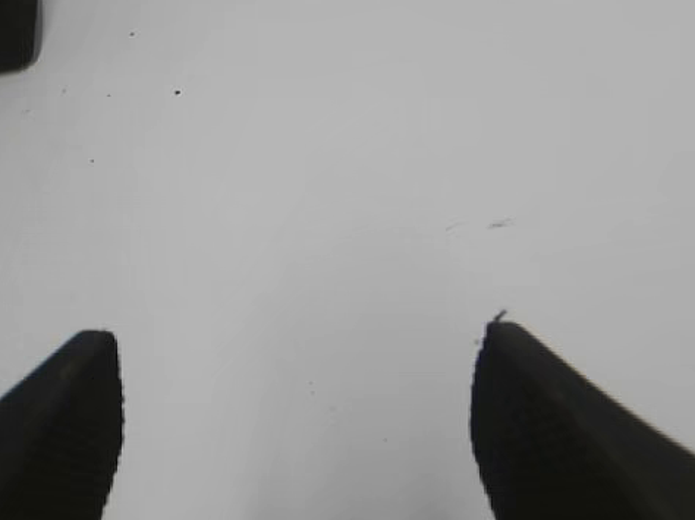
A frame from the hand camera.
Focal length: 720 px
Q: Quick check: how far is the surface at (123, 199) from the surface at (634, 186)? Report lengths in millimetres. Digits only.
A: 299
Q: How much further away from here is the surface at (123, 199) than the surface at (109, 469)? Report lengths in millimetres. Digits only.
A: 302
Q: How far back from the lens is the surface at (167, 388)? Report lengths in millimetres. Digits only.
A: 356
